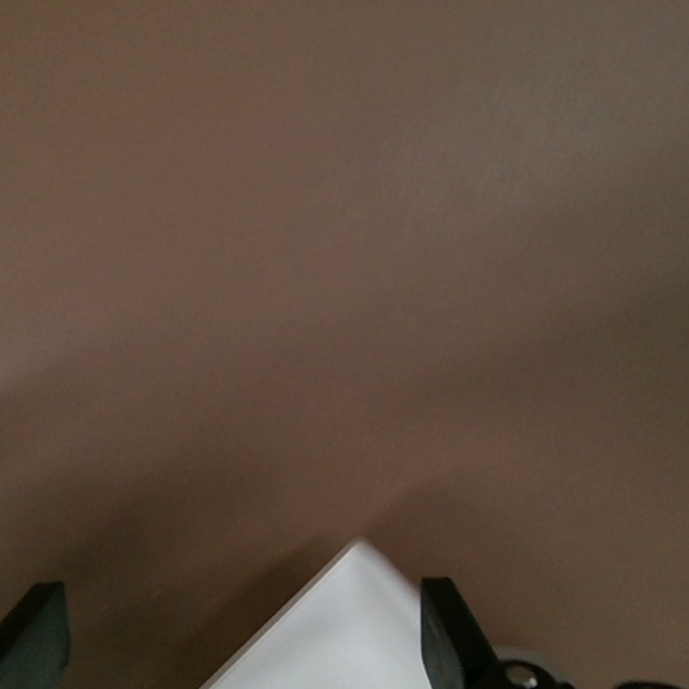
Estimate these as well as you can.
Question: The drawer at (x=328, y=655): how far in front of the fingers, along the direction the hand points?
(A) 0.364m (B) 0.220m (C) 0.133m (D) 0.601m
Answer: C

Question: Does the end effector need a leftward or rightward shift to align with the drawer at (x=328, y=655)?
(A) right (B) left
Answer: A

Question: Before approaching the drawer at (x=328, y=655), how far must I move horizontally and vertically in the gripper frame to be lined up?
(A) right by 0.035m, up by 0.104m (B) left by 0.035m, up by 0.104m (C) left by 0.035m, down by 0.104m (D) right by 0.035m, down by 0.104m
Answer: D

